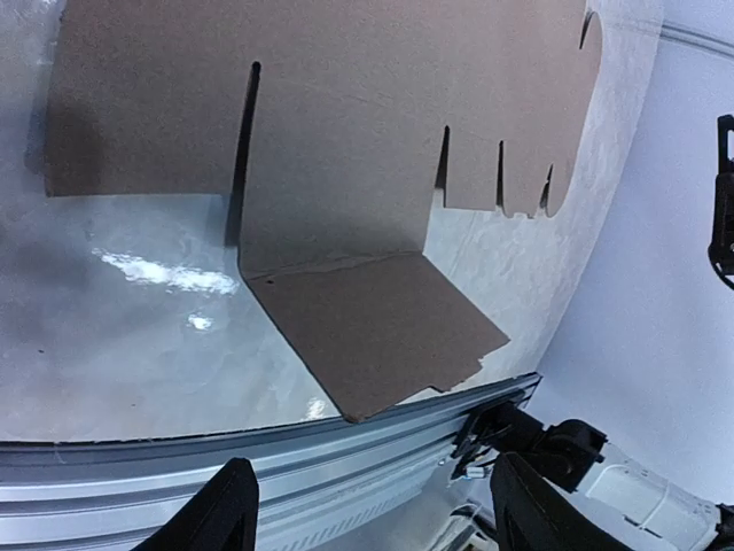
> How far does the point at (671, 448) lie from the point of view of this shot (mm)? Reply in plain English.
The point at (671, 448) is at a depth of 506 mm.
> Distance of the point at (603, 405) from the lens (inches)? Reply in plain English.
The range from the camera to the point at (603, 405) is 23.4 in.
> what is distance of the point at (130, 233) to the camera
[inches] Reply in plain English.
Measured from the camera, the point at (130, 233) is 4.1 in away.
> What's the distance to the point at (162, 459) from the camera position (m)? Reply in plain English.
From the viewpoint of this photo, the point at (162, 459) is 0.147 m away.
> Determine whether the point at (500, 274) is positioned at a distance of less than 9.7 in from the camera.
No
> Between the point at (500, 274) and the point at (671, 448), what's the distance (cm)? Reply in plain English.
Measured point to point, the point at (500, 274) and the point at (671, 448) are 53.5 cm apart.
